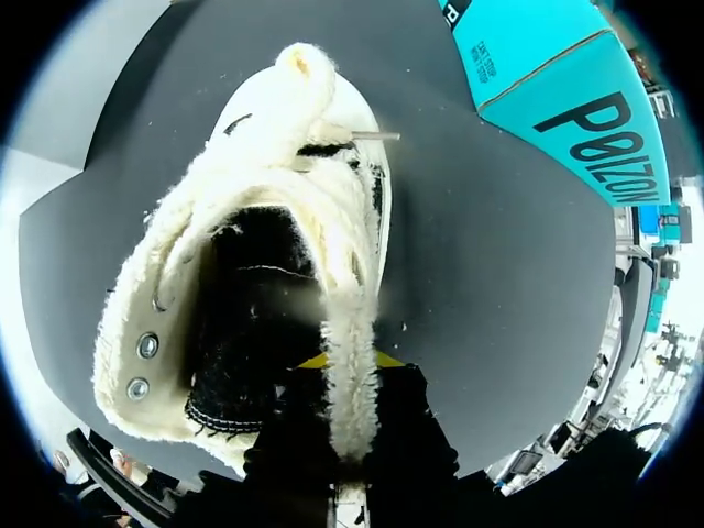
Prompt: Estimate how far from the lens the spot at pixel (398, 350) is. No need to be exact. Write numbers in words.
Response: One hundred forty-seven millimetres

Prompt: From where this photo was taken, how far away is the spot at pixel (396, 326)? No need to be exact. Write numbers in words.
Response: One hundred forty-six millimetres

Prompt: Estimate how far from the lens the spot at pixel (382, 274) is. No need to be exact. Write numbers in words.
Response: One hundred forty-one millimetres

Prompt: The spot at pixel (528, 208) or the spot at pixel (336, 65): which one is nearer the camera?
Response: The spot at pixel (336, 65)

